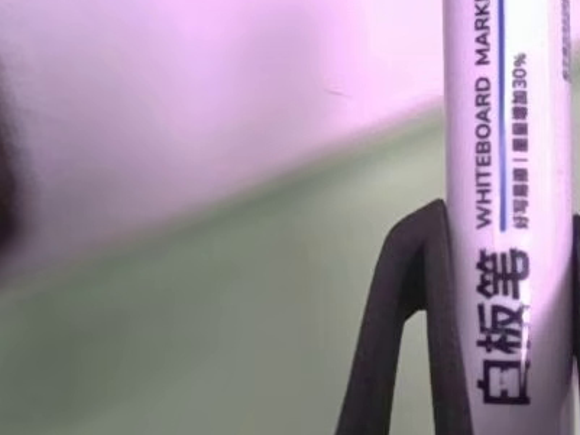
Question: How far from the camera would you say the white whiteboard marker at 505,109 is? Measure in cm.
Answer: The camera is 11.3 centimeters from the white whiteboard marker at 505,109.

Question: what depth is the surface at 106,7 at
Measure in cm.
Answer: Its depth is about 29.5 centimeters.

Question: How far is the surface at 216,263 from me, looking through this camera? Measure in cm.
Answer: The depth is 26.4 centimeters.

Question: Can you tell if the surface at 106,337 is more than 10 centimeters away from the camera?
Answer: yes

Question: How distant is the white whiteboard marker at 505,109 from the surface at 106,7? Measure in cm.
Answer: The distance is about 20.6 centimeters.

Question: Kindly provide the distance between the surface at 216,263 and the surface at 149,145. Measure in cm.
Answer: That's roughly 4.2 centimeters.

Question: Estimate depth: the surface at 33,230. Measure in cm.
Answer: 28.3 centimeters, roughly.

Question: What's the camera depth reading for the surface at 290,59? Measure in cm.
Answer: About 27.3 centimeters.

